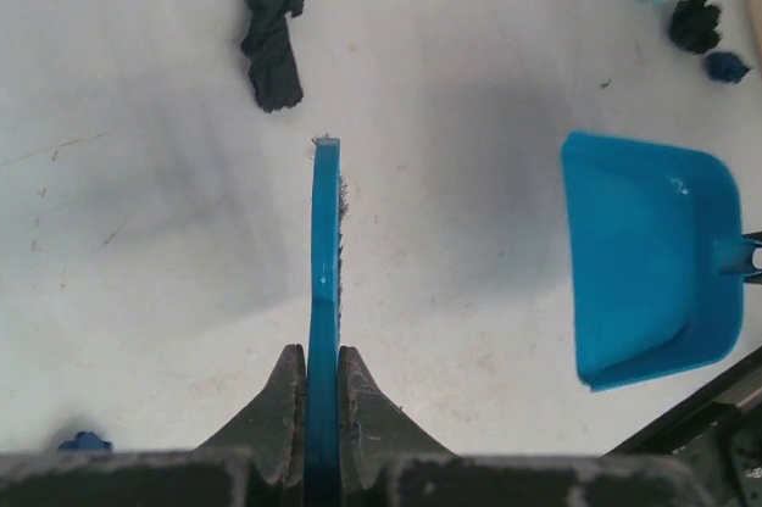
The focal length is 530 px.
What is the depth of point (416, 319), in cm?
32.6
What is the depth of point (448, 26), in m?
0.339
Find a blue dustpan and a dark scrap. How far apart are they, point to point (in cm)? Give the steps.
Blue dustpan: pixel (663, 250), depth ≈ 30.4 cm
Dark scrap: pixel (688, 24), depth ≈ 39.9 cm
Offset in the image plane ≈ 19.8 cm
Depth offset = 39.9 - 30.4 = 9.5 cm
Straight-line distance = √(offset in the image plane² + depth offset²) = √(19.8² + 9.5²) = 22.0 cm
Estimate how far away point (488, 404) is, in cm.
34.4
